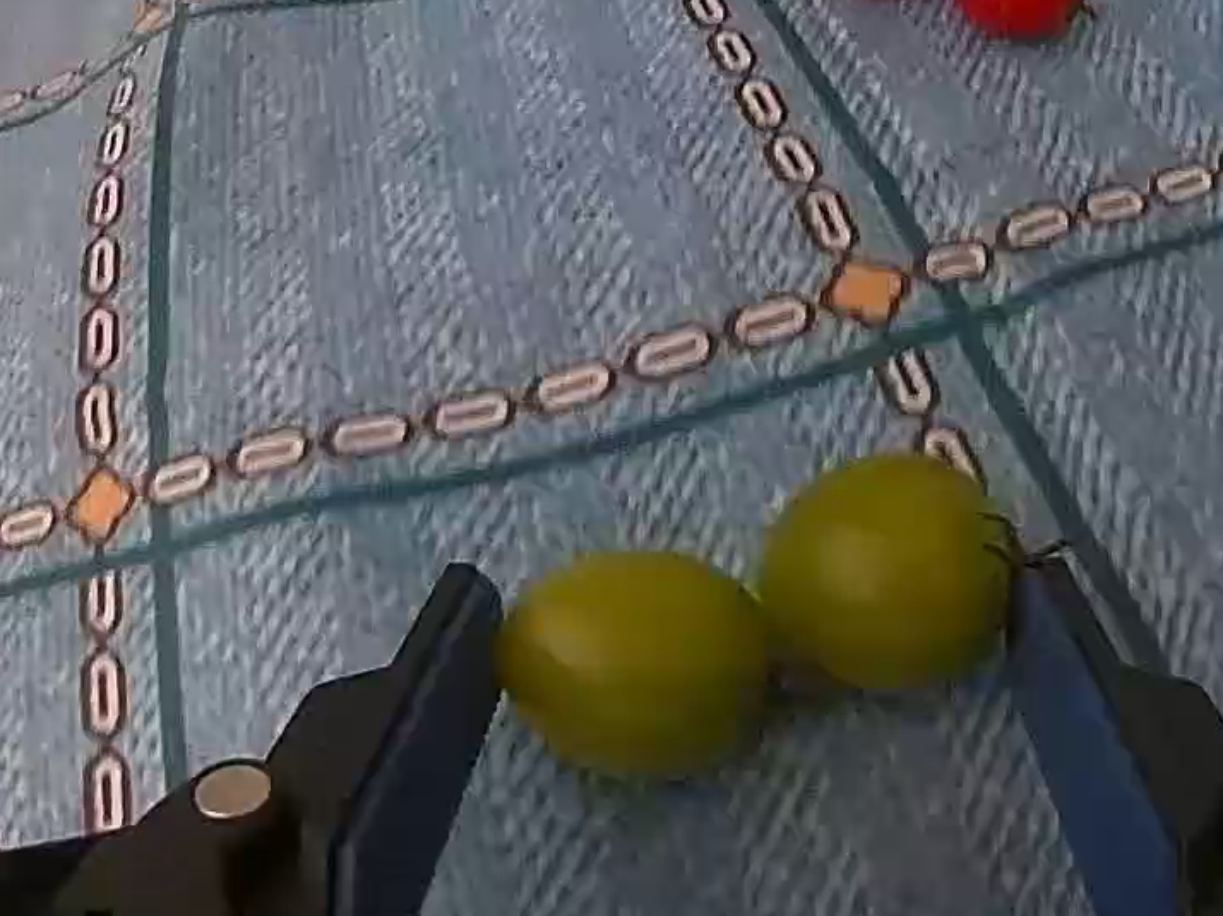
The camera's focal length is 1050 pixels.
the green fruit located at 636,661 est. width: 3.0 cm.
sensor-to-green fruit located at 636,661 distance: 10.6 cm.
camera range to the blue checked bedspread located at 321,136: 19.1 cm.
